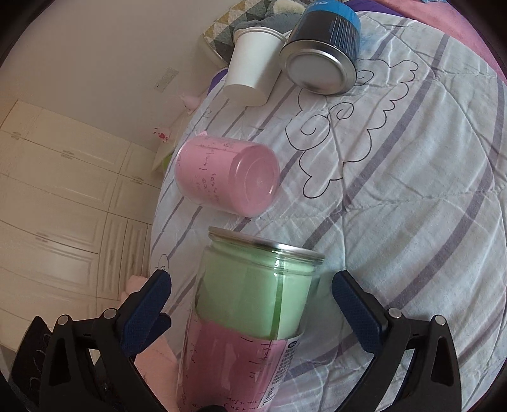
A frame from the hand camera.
[request] I'm curious how wide the pink plastic cup at pixel [222, 173] is.
(A) 53 mm (B) 25 mm
[reply] A
[request] Which of the white paper cup at pixel [254, 67] and the pink plastic cup at pixel [222, 173] is the camera farther from?
(A) the white paper cup (B) the pink plastic cup
[reply] A
